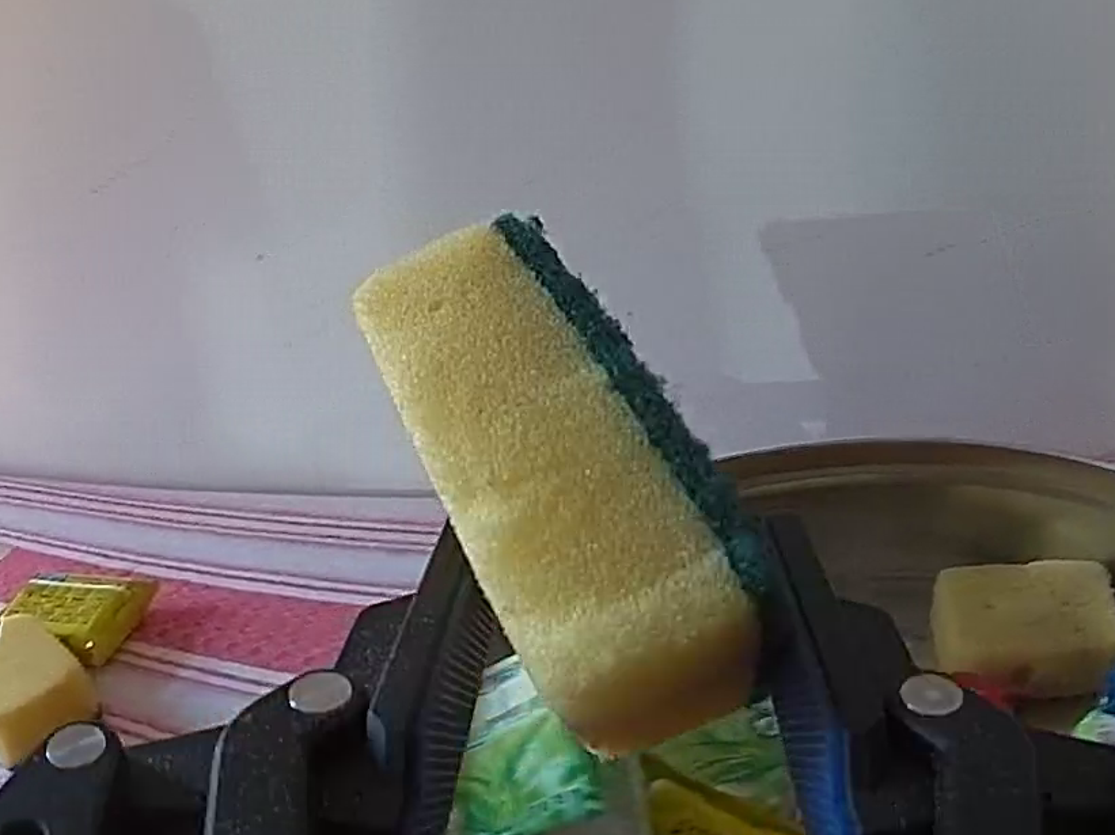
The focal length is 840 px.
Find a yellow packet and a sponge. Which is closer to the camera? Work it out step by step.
Yellow packet: pixel (91, 613), depth ~ 27.9 cm
Sponge: pixel (619, 562), depth ~ 9.4 cm
Compare the depths: 9.4 < 27.9
Closer: sponge
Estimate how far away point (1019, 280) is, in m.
0.348
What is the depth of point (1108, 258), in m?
0.339
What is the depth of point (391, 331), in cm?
12.4
